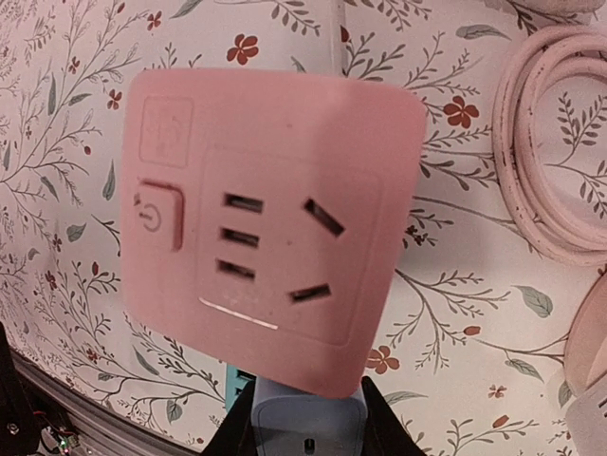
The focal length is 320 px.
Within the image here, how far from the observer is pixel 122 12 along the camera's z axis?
0.508ft

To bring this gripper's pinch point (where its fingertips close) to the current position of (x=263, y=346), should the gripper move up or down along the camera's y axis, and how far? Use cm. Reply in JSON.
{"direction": "up", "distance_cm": 2.9}

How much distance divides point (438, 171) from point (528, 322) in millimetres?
87

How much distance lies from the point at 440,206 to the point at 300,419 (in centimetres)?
10.1

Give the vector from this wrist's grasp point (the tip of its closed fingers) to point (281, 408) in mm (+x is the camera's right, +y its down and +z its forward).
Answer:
(-7, -10, -25)

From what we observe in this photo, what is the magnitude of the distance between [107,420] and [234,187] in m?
0.35

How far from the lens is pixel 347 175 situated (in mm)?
49

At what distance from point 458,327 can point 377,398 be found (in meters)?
0.08

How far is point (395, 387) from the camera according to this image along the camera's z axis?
0.501ft

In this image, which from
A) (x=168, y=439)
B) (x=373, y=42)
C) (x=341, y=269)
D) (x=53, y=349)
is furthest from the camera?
(x=53, y=349)

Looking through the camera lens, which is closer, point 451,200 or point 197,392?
point 451,200

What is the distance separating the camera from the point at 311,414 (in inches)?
2.68

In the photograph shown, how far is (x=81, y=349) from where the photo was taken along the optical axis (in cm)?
23.4

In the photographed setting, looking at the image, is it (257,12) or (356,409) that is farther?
(257,12)

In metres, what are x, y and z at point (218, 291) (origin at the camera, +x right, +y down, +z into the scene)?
(-0.017, 0.012, 0.060)

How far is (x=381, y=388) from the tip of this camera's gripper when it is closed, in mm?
81

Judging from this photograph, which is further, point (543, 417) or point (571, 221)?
point (543, 417)

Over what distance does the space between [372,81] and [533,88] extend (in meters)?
0.07

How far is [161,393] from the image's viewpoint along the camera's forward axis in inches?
8.21

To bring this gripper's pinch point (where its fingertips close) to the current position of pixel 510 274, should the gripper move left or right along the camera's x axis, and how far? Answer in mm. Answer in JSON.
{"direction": "right", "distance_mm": 92}

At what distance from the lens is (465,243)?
13.0cm

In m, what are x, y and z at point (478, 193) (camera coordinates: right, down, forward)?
(0.074, -0.014, 0.124)

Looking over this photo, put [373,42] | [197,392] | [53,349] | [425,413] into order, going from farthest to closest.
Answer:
[53,349] → [197,392] → [425,413] → [373,42]

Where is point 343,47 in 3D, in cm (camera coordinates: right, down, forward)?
(1.7, -7.8, 12.7)

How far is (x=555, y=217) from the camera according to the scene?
0.11 metres

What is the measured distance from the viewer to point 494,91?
0.11m
